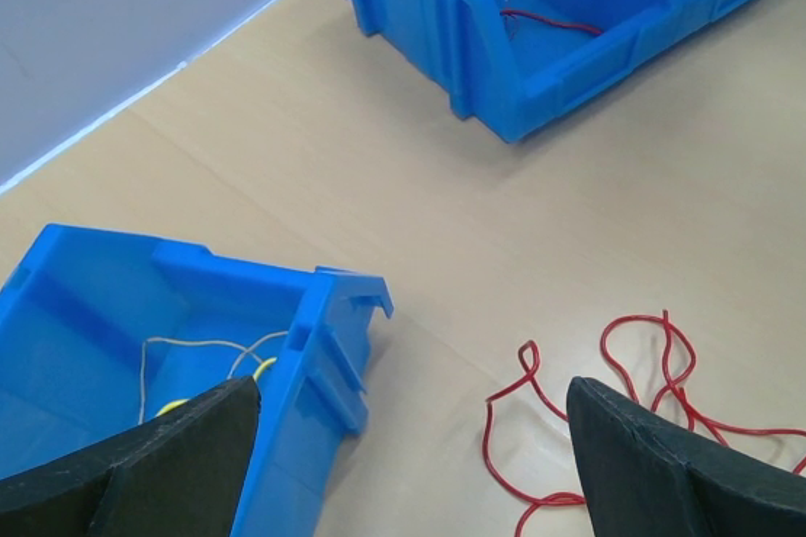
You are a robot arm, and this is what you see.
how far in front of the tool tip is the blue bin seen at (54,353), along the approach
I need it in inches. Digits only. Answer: 3.3
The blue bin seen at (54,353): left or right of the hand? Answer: left
